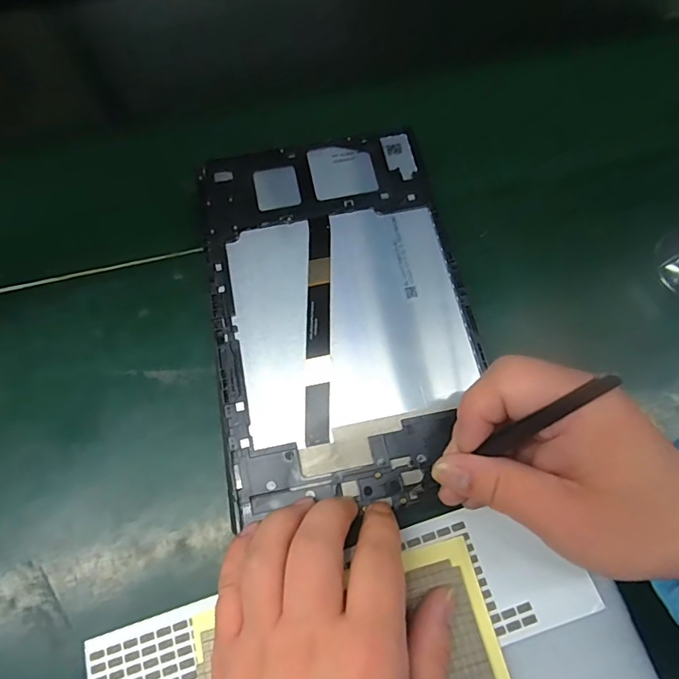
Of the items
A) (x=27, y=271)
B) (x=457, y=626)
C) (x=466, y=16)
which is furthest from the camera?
(x=466, y=16)

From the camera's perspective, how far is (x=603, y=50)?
34.76 inches

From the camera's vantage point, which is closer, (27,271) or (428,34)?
(27,271)

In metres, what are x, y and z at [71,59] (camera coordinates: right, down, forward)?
(-0.473, -0.494, 0.842)

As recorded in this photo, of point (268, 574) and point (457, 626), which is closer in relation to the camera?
point (268, 574)

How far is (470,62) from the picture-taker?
1.090 metres

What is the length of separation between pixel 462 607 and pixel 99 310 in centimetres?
27.0

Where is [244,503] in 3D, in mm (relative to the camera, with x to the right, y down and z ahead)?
(-50, 86, 249)

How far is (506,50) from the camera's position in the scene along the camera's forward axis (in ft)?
3.365

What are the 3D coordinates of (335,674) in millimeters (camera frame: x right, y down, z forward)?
(-1, 124, 176)

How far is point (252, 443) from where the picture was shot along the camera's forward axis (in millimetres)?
260

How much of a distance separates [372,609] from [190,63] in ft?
3.458

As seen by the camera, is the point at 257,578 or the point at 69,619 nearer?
the point at 257,578

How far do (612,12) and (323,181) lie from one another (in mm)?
840

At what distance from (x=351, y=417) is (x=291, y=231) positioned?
0.410ft

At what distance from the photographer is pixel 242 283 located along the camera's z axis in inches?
11.58

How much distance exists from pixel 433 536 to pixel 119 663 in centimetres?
16.4

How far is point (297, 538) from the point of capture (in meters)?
0.208

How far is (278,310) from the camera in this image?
0.286 meters

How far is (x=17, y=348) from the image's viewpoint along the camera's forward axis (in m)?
0.299

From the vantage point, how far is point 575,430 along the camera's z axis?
0.185 meters

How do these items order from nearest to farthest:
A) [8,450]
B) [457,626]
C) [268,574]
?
[268,574] → [457,626] → [8,450]

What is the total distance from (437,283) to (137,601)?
0.783 feet
